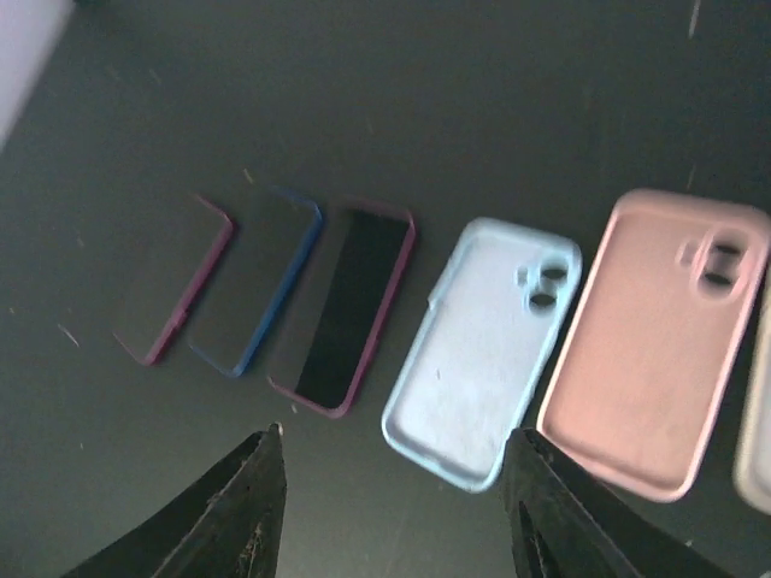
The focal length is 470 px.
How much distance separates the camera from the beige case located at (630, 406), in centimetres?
24.7 centimetres
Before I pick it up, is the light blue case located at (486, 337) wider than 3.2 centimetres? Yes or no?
yes
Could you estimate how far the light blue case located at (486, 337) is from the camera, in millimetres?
291 millimetres
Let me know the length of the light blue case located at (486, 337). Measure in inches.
6.4 inches
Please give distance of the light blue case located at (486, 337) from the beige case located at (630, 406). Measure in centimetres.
8.6 centimetres
